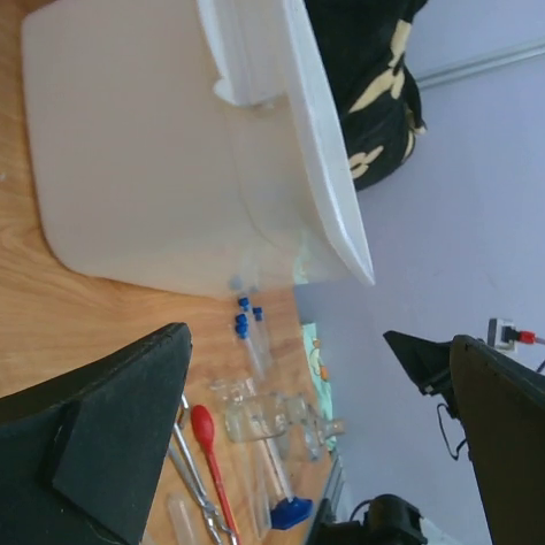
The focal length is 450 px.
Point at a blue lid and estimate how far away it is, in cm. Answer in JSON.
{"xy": [291, 512], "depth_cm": 49.7}
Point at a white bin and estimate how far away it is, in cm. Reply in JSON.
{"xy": [173, 189], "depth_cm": 24.9}
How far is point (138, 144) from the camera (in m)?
0.254
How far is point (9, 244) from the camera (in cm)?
24.3
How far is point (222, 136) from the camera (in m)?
0.239
